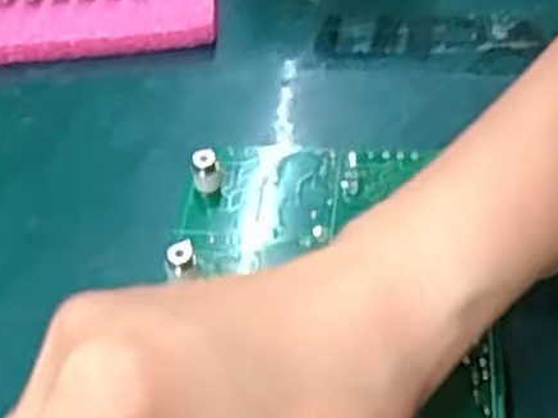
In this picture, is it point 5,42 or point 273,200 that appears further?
point 5,42

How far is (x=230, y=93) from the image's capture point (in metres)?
0.407

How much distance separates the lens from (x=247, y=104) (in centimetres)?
40.1

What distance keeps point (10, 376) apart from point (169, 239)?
0.077m

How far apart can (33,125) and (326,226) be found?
0.460 ft

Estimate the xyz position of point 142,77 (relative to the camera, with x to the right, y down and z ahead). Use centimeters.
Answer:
(-5.9, -5.7, 42.0)

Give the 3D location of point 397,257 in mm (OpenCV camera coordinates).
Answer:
(29, 12, 235)

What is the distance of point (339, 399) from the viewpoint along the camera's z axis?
205mm

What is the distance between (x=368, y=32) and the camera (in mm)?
429

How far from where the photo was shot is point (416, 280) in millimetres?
228

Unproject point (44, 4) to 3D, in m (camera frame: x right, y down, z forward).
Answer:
(-0.105, -0.091, 0.439)

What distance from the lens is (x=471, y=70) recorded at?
16.06 inches

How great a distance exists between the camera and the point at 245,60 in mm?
423

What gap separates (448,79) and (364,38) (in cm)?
4.5

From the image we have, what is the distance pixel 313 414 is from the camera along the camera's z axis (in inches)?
7.94

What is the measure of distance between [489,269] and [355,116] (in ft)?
0.558

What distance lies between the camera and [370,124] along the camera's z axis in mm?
388

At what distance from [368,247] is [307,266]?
0.053ft

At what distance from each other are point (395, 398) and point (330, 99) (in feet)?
0.681
